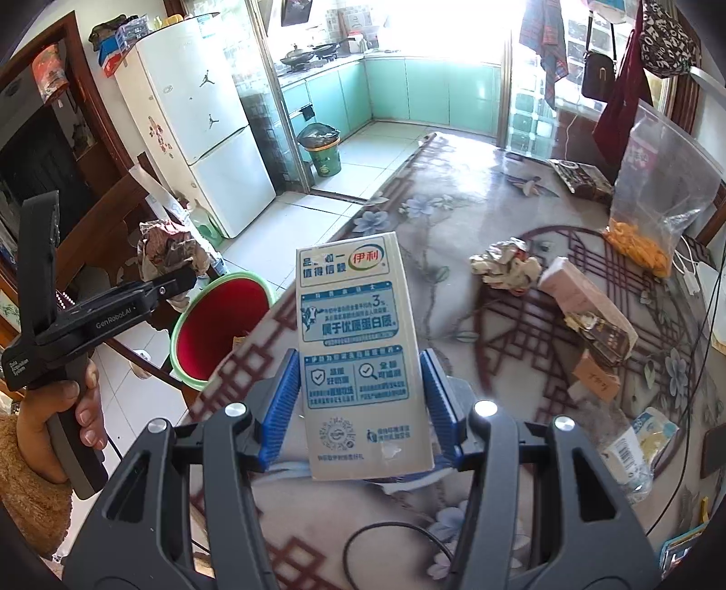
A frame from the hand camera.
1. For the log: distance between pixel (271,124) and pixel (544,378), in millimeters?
1894 mm.
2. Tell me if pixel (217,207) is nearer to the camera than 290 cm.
Yes.
